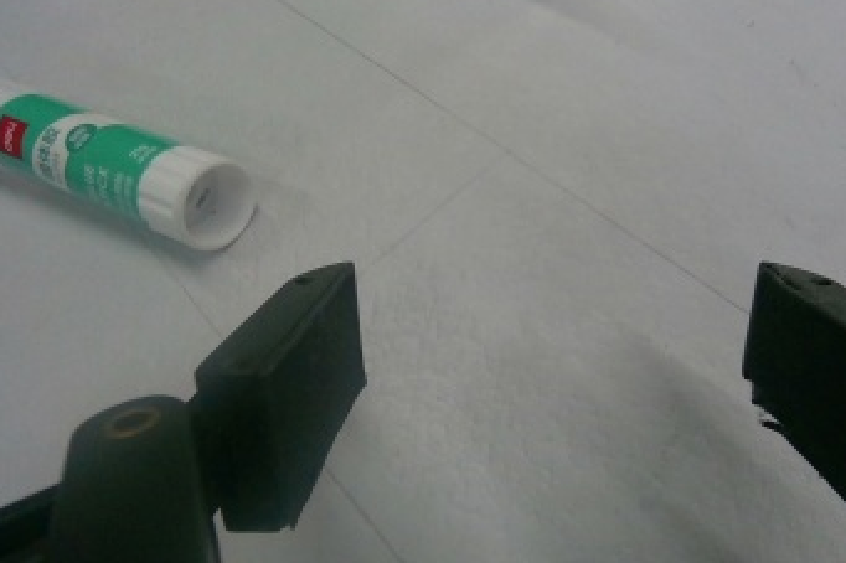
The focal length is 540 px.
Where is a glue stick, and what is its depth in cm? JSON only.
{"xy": [152, 179], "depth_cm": 13.4}
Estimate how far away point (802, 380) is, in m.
0.083
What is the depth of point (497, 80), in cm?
18.1
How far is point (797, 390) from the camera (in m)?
0.084
